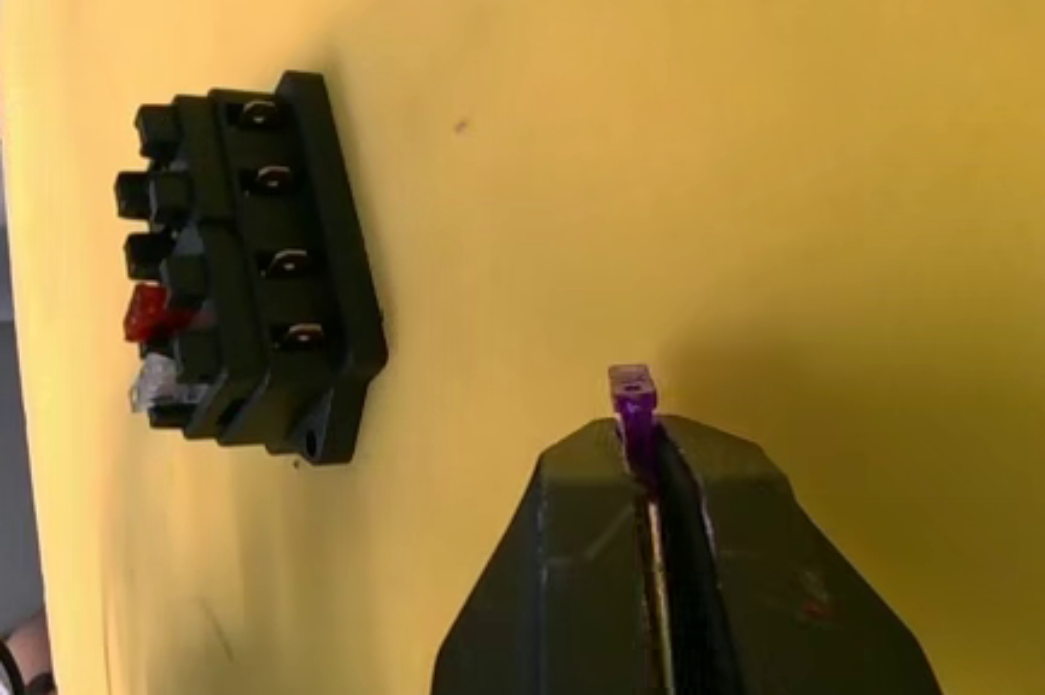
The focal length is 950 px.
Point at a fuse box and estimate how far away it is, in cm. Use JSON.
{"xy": [252, 273], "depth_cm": 17.5}
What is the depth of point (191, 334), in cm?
17.1
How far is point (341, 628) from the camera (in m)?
0.201
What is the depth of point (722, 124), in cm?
10.7
